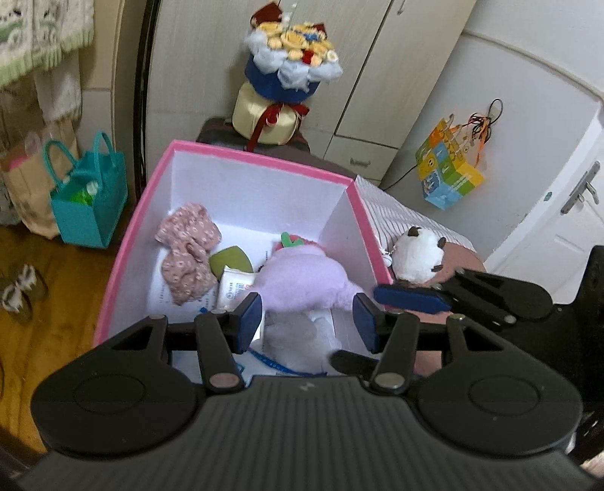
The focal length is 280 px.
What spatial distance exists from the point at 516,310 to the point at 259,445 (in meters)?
0.18

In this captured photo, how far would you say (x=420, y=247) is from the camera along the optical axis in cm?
36.3

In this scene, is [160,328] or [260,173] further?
[260,173]

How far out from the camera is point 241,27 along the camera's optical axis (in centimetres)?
66.6

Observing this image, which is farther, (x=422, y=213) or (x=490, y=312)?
(x=422, y=213)

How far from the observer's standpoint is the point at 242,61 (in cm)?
75.4

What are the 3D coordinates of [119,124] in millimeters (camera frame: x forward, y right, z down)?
(899, -752, -443)

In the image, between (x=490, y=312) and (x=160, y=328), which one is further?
(x=490, y=312)

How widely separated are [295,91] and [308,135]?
0.40 metres

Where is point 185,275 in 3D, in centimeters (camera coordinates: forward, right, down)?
(22.9, -10.5, 3.7)

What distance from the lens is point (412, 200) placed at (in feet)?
3.73

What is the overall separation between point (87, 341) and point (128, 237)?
2.850ft

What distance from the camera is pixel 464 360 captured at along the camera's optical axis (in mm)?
61

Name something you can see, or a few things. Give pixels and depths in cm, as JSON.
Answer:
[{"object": "pink-rimmed white cardboard box", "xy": [261, 159], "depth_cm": 28.4}, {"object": "crumpled pink floral cloth", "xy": [188, 249], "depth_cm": 22.5}, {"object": "small white packet", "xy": [236, 286], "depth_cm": 24.1}]

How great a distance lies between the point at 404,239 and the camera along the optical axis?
385mm

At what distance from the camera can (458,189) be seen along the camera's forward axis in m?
0.80

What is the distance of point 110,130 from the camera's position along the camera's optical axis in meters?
0.87

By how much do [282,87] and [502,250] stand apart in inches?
31.12
